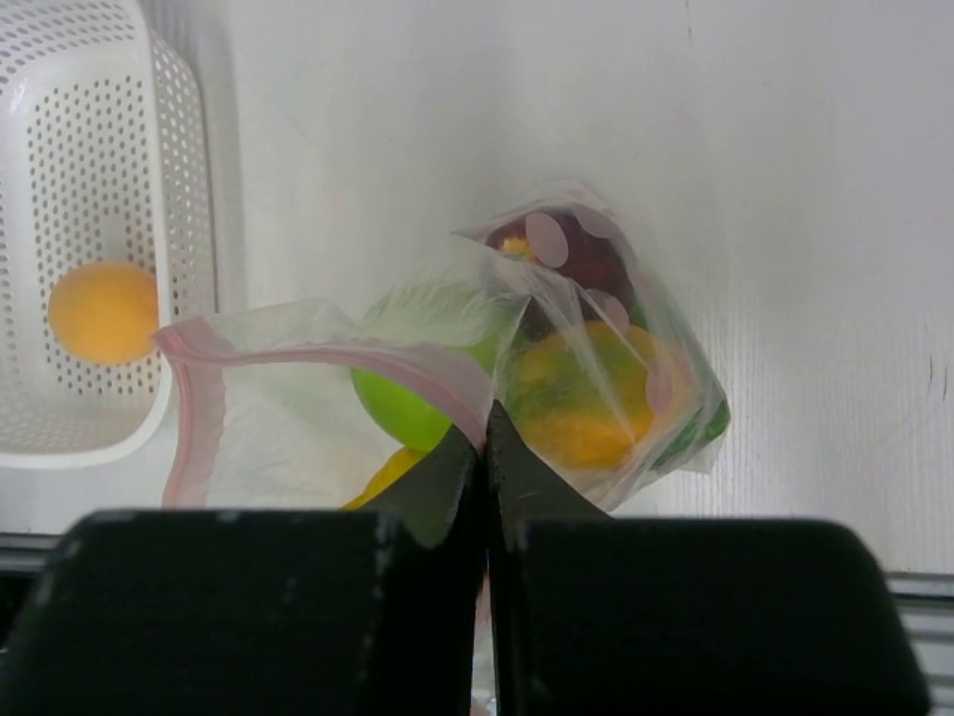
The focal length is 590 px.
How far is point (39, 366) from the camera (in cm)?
52.5
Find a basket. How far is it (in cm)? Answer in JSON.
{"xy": [105, 172], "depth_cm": 50.9}
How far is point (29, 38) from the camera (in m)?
0.49
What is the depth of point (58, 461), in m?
0.44
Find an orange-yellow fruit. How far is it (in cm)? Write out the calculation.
Position in the image: (105, 305)
Edges: (102, 261), (102, 364)
Span in pixels = 364 - 261 = 103 px
Actual span ≈ 7.8 cm
Depth = focal length × actual span / span in pixels = 590 × 7.8 / 103 = 44.7 cm
